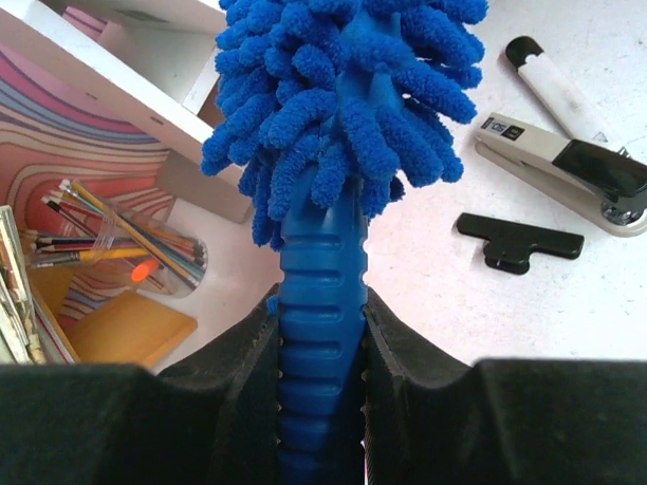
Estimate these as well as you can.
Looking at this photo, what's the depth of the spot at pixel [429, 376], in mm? Approx. 71 mm
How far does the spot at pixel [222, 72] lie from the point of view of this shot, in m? Approx. 0.120 m
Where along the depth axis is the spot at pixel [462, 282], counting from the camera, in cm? Approx. 36.7 cm
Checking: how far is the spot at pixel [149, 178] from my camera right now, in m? Approx. 0.631 m
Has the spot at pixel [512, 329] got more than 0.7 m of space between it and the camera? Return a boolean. False
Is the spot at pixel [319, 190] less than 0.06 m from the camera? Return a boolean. False
